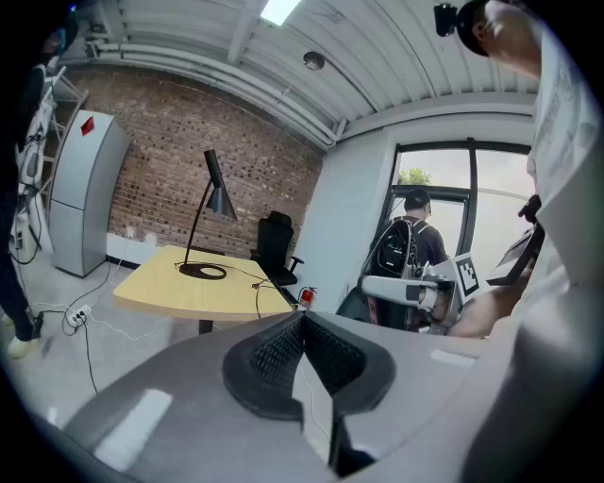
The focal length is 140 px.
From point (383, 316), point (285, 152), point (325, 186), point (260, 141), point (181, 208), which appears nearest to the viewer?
point (383, 316)

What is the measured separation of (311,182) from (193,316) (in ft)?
7.75

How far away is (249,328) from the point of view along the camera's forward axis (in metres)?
0.08

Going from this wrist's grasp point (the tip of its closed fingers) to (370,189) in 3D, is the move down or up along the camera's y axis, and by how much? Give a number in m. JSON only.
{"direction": "up", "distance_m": 0.683}

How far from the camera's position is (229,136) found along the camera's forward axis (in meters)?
1.48

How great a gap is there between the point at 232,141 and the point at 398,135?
2.15 meters

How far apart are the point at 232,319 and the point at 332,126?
2.78 metres

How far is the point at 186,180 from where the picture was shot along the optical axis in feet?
4.45

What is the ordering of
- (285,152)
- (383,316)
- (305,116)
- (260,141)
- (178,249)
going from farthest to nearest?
(285,152) > (260,141) > (305,116) > (178,249) > (383,316)

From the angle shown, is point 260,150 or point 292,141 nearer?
point 260,150

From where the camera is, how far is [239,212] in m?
1.80

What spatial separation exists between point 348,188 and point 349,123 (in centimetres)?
117.0

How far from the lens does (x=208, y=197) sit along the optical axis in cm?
154.5

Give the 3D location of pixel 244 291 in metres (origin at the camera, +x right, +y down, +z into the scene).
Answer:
(-0.244, 0.215, 0.570)

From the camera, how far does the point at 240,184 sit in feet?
5.66

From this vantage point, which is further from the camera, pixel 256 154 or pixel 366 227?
pixel 256 154

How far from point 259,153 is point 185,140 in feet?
3.18

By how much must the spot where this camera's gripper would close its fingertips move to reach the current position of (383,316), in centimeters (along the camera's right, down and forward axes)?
(12.1, 6.6, 8.1)

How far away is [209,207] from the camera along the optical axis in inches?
20.33

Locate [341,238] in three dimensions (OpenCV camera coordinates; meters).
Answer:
(0.499, -0.036, 1.770)

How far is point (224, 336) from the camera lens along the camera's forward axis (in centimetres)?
7.4

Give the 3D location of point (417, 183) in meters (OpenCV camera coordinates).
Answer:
(1.366, -0.681, 1.344)

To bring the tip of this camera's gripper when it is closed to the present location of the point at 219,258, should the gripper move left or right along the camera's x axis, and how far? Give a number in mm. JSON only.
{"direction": "left", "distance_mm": 537}

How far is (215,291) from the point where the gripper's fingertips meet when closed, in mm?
523

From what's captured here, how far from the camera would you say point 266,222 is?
1.82 meters

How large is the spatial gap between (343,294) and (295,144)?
2.26 meters

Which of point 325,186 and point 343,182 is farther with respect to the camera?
point 325,186
